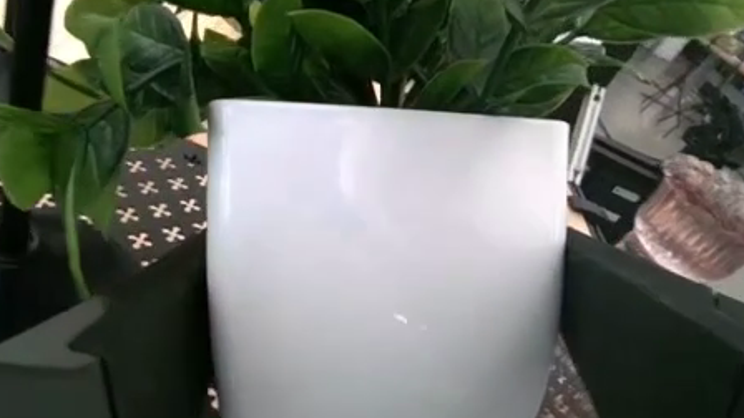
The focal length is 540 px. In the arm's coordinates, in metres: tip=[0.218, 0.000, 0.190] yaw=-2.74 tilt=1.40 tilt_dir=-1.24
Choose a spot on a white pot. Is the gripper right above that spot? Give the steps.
White pot: at (386, 209)
Spot straight below the gripper: (394, 257)
Offset right in the image ≈ -0.015 m
Offset up in the image ≈ -0.022 m (measured parallel to the ground, though from here the point appears above the landing spot)
Image right, in the arm's axes = (cos(yaw), sin(yaw)) = (cos(-2.74), sin(-2.74)) = (-0.920, -0.391)
Image up, in the arm's axes = (-sin(yaw), cos(yaw)) = (0.391, -0.920)
Move = offset right · image right + offset up · image up = -0.015 · (-0.920, -0.391) + (-0.022) · (0.391, -0.920) = (0.005, 0.026) m
Target = tip + move = (0.218, 0.000) + (0.005, 0.026) = (0.223, 0.026) m
Distance to move = √(0.005² + 0.026²) = 0.026 m
Lined up (within 0.02 m)? 0.026 ≥ 0.02, so no
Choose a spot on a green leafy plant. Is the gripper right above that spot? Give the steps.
Green leafy plant: at (376, 7)
Spot straight below the gripper: (394, 257)
Offset right in the image ≈ -0.025 m
Offset up in the image ≈ 0.006 m
Image right, in the arm's axes = (cos(yaw), sin(yaw)) = (cos(-2.74), sin(-2.74)) = (-0.920, -0.391)
Image up, in the arm's axes = (-sin(yaw), cos(yaw)) = (0.391, -0.920)
Move = offset right · image right + offset up · image up = -0.025 · (-0.920, -0.391) + 0.006 · (0.391, -0.920) = (0.025, 0.004) m
Target = tip + move = (0.218, 0.000) + (0.025, 0.004) = (0.243, 0.004) m
Distance to move = √(0.025² + 0.004²) = 0.025 m
Lined up (within 0.02 m)? 0.025 ≥ 0.02, so no
